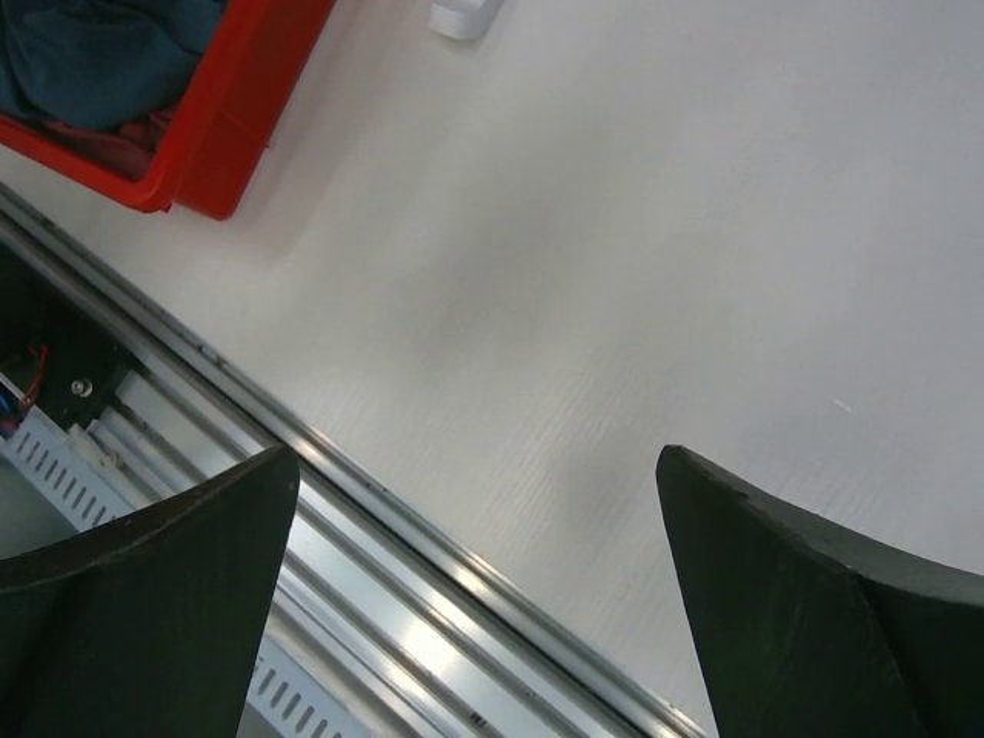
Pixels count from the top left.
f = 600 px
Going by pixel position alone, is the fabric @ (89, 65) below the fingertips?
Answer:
no
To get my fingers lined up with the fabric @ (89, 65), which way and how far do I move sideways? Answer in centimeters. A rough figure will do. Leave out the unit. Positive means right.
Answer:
-22
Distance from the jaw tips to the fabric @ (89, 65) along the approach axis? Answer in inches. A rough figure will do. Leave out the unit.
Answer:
11
